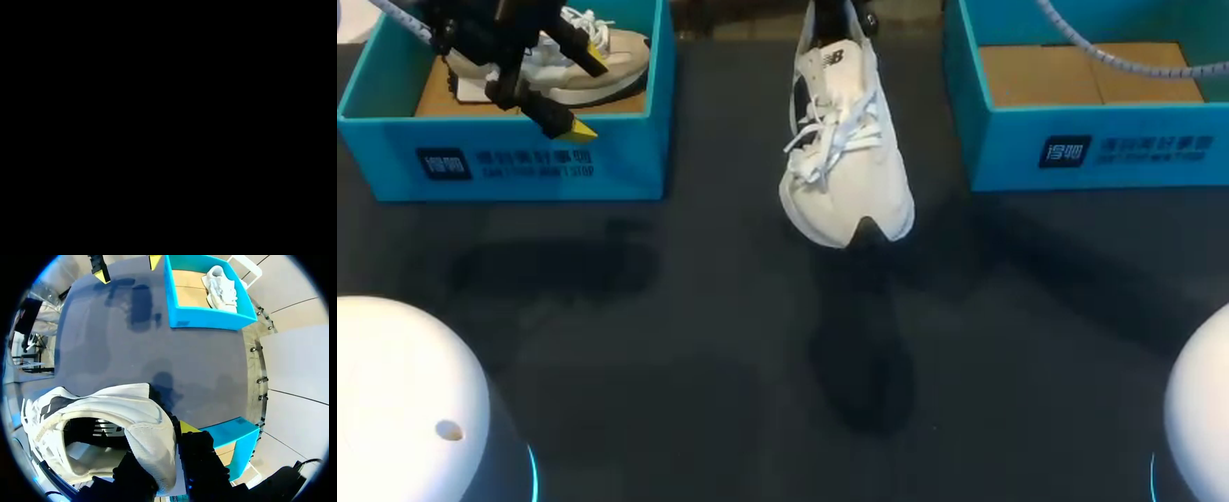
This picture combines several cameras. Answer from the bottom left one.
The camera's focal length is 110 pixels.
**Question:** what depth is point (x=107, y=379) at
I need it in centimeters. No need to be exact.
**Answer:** 36

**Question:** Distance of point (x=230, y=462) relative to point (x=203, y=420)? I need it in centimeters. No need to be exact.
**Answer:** 43

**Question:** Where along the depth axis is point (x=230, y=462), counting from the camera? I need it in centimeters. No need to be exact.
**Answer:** 46

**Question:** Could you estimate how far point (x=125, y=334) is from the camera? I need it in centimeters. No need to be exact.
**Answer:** 35

